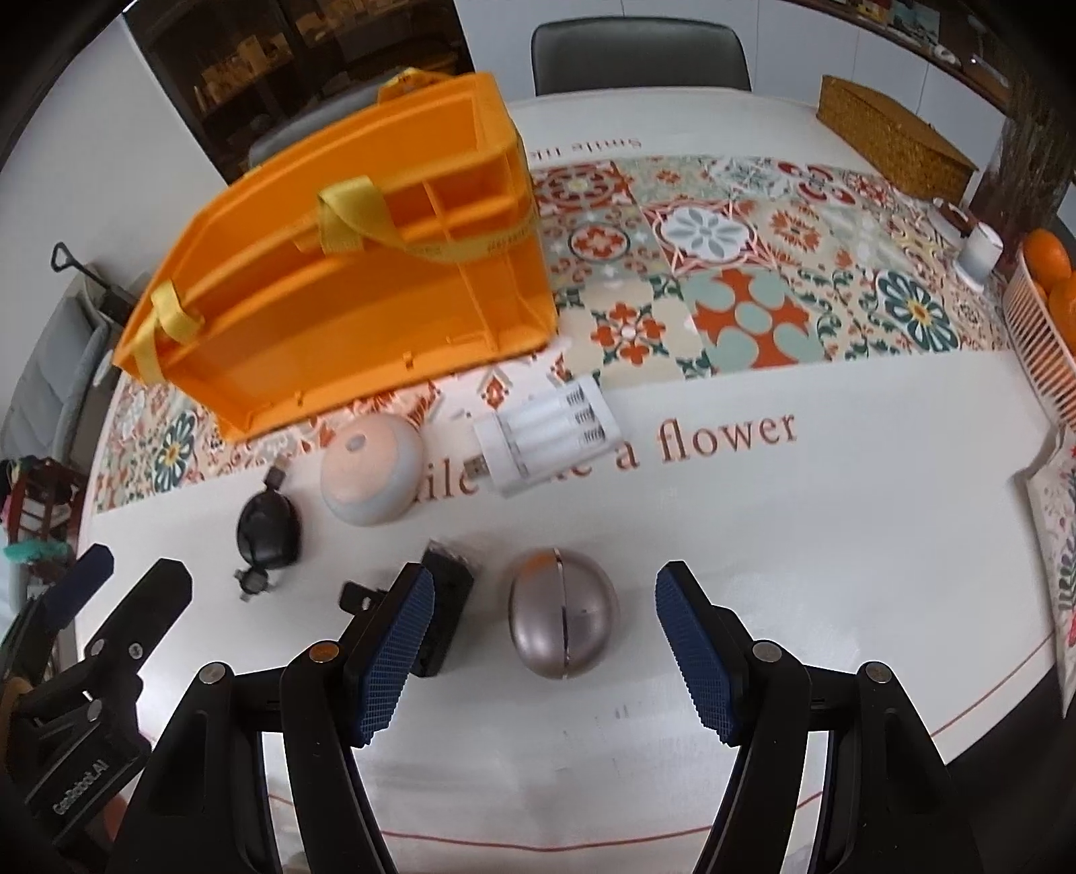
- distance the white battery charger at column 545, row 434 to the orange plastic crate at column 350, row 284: 14.0 centimeters
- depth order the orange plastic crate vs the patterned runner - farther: The patterned runner
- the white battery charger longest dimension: 9.0 centimeters
